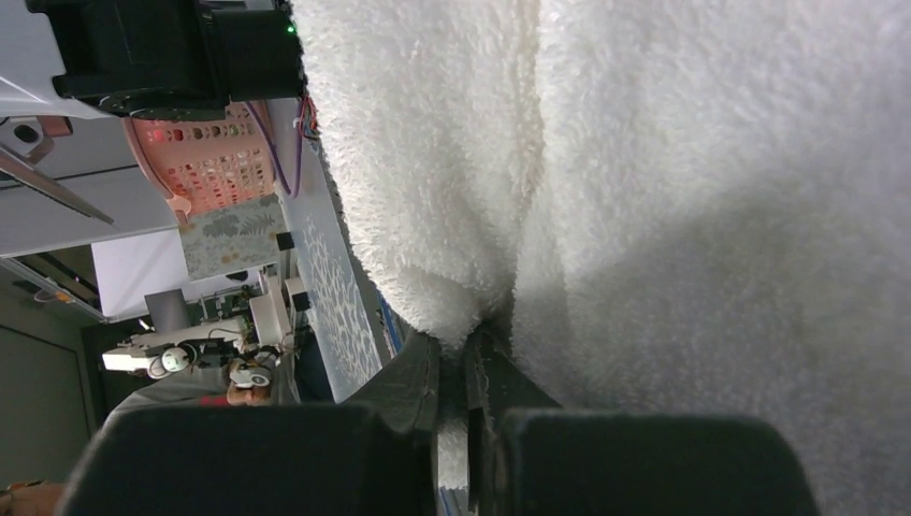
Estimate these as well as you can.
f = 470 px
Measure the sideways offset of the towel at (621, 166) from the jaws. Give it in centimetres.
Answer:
right: 3.3
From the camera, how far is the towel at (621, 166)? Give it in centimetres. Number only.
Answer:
9.2
